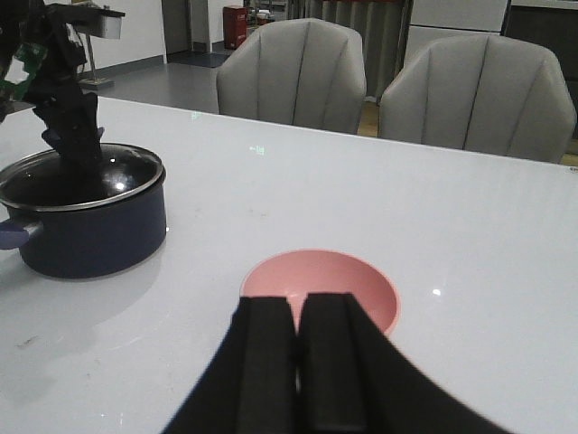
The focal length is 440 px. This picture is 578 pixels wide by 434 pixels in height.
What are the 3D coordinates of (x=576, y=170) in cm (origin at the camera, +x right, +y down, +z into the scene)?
(51.2, -6.4, 79.1)

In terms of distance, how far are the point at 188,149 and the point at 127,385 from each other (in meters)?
0.534

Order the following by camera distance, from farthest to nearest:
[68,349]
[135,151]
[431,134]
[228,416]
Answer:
[431,134] → [135,151] → [68,349] → [228,416]

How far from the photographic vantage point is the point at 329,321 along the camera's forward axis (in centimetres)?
10.0

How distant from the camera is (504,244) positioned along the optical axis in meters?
0.567

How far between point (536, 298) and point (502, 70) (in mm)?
920

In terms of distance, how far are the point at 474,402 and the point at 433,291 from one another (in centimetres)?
14.0

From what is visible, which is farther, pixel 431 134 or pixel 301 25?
pixel 301 25

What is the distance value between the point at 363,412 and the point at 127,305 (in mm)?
409

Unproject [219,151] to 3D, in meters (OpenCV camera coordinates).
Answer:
(-0.123, -0.102, 0.824)

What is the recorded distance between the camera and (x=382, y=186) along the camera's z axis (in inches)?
27.99

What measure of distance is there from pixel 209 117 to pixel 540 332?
78.4 centimetres

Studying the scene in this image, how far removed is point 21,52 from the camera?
0.360 meters

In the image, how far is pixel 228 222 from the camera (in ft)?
1.938

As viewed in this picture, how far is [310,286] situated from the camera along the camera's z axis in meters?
0.434

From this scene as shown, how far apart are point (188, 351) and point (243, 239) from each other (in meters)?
0.189

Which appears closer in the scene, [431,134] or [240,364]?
[240,364]

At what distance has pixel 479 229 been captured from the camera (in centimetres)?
60.0

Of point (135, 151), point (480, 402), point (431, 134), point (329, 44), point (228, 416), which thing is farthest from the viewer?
point (329, 44)

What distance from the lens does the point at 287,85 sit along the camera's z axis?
4.776 feet

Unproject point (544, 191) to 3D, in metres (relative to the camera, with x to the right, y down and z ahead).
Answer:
(0.410, -0.025, 0.714)

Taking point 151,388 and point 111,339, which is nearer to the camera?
point 151,388

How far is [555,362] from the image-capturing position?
0.395m
